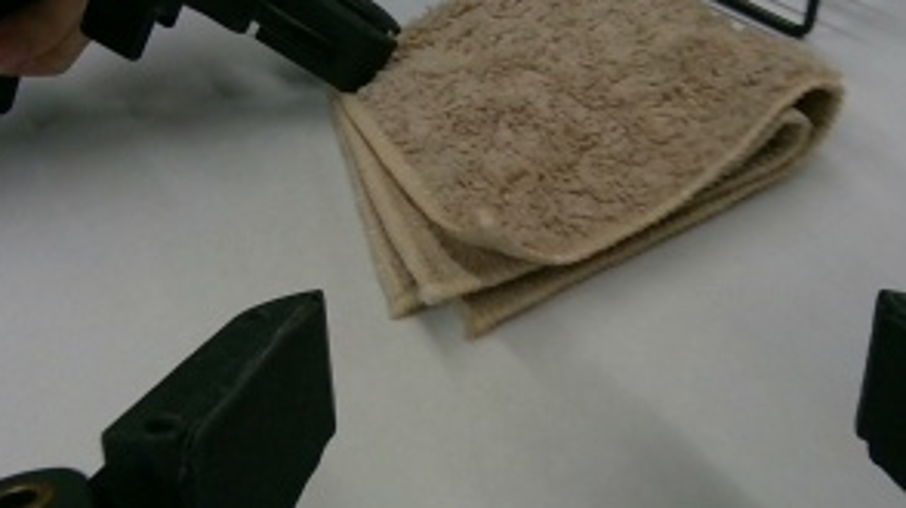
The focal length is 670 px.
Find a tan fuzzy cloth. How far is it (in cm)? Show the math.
Position in the image: (577, 112)
Endpoints: (364, 218), (736, 27)
Size in the image = √((736 − 364)² + (218 − 27)²) = 418 px
True size ≈ 12.9 cm
Depth = focal length × true size ÷ size in the image = 670 × 12.9 ÷ 418 = 20.7 cm
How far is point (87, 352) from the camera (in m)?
0.183
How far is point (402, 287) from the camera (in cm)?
17.9
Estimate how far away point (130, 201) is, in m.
0.219
